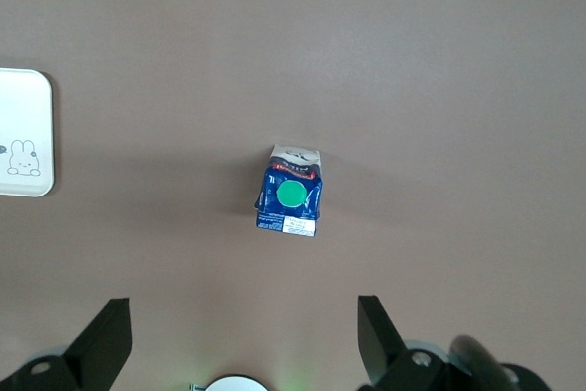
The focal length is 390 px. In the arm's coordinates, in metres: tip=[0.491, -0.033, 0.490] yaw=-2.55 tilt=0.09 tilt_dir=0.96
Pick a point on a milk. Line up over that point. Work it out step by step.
Milk: pixel (289, 196)
Where the gripper would land: (278, 175)
Error right in the image: about 0.014 m
Error up in the image: about -0.024 m
Image right, in the arm's axes = (cos(yaw), sin(yaw)) = (cos(-2.55), sin(-2.55)) = (-0.830, -0.558)
Image up, in the arm's axes = (-sin(yaw), cos(yaw)) = (0.558, -0.830)
Move = error right * image right + error up * image up = 0.014 * (-0.830, -0.558) + (-0.024) * (0.558, -0.830) = (-0.025, 0.012) m
Goal = tip + move = (0.491, -0.033) + (-0.025, 0.012) = (0.466, -0.021) m
Distance to move = sqrt((-0.025)^2 + 0.012^2) = 0.028 m
Lined up already (within 0.02 m)? 0.028 >= 0.02, so no
